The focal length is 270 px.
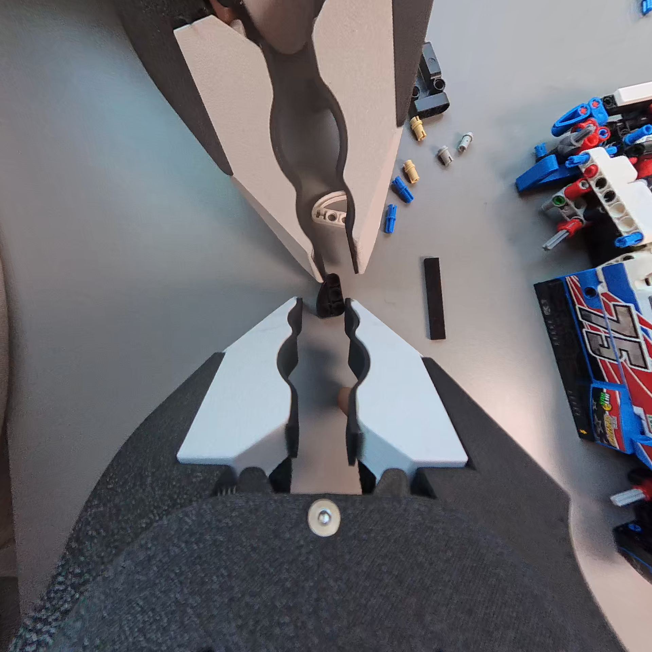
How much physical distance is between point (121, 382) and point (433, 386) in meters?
0.156

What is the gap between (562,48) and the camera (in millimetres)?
174

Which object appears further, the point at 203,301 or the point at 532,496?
the point at 203,301

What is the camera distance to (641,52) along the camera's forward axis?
0.178 m

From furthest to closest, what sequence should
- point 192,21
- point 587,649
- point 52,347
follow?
point 52,347, point 192,21, point 587,649

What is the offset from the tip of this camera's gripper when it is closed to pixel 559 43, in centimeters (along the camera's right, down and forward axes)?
(14.8, -16.5, 2.1)

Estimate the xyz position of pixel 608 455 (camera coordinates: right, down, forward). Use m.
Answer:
(0.171, 0.078, 0.165)

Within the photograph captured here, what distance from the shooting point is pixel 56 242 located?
0.146 meters

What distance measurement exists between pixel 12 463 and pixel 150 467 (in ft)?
0.493

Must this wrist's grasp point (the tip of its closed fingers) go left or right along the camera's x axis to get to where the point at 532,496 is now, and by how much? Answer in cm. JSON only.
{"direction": "right", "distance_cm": 4.3}

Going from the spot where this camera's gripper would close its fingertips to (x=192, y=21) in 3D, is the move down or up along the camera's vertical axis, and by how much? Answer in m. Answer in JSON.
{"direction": "up", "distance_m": 0.077}

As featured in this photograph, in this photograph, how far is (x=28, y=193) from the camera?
14.6 centimetres

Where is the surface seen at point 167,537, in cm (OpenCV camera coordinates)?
(-2.7, 3.6, 4.7)

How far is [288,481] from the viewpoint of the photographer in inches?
5.91

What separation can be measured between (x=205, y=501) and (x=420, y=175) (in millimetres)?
185

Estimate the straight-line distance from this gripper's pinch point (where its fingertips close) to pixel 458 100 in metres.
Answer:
0.149

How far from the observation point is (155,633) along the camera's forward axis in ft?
0.123

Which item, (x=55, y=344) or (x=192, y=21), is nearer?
(x=192, y=21)

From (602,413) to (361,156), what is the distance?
18.5 cm

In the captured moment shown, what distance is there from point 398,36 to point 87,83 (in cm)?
17.3

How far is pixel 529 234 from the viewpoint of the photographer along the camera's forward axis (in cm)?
16.8

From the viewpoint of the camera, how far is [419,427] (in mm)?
70

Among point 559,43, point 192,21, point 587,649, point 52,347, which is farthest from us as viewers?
point 559,43

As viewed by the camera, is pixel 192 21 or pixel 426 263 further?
pixel 426 263

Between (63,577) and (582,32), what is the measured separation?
1.105 feet

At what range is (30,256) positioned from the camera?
14.5 centimetres

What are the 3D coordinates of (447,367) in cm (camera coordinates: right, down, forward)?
(7.1, 2.5, 16.1)
